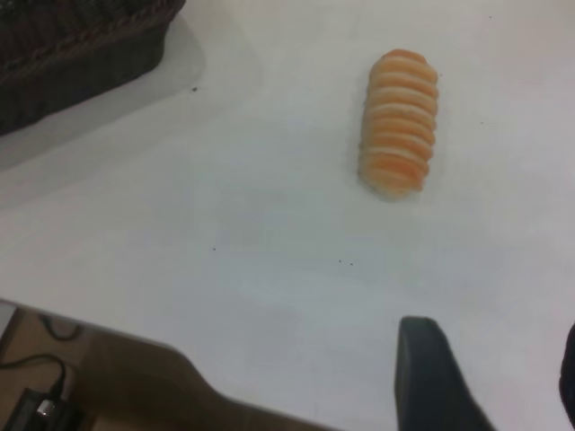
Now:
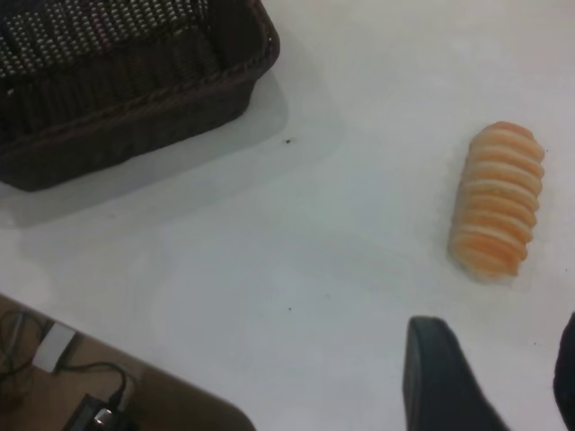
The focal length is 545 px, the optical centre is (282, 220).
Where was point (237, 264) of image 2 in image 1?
[157, 213]
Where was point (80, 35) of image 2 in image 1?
out of view
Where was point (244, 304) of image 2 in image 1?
[169, 250]
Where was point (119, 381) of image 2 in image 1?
[58, 371]
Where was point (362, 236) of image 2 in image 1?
[277, 172]
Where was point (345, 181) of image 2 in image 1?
[256, 122]
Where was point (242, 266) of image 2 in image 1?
[162, 214]
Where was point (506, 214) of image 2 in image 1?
[406, 133]
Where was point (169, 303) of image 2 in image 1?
[91, 259]
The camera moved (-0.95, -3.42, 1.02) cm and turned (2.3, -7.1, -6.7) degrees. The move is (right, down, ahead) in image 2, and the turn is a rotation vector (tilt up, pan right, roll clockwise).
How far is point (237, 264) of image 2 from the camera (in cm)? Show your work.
In image 1: (157, 213)
Lens distortion: small
Without the rotation = (157, 213) rotated by (-2.3, 7.1, 6.7) degrees = (227, 224)
Parallax in y = 224 − 264 = -40 px
Pixels from centre = 224 − 220 = 4 px
Depth = (focal length × move down − pixels from centre × move ahead) ÷ parallax = (545 × (-3.42) − 4 × 1.02) ÷ (-40) = (-1863.9 − 4.08) ÷ (-40) = -1867.98 ÷ (-40) = 46.7 cm
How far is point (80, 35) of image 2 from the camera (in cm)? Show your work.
In image 1: out of view, so can't triangulate
Depth by eye ≈ 52.8 cm
